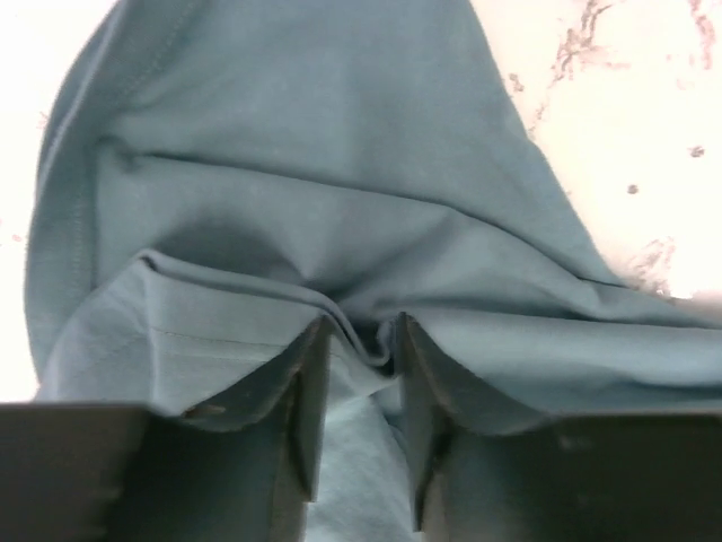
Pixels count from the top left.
Question: What distance is the spot at pixel (102, 201) from the camera at? Report lengths in cm.
Answer: about 15.6 centimeters

Question: I'd like the distance from the camera to the spot at pixel (125, 393). Report lengths in cm.
Answer: about 15.9 centimeters

Question: Is the spot at pixel (372, 26) farther from the camera than the spot at pixel (139, 320), or is it the other way around?
Answer: the spot at pixel (139, 320)

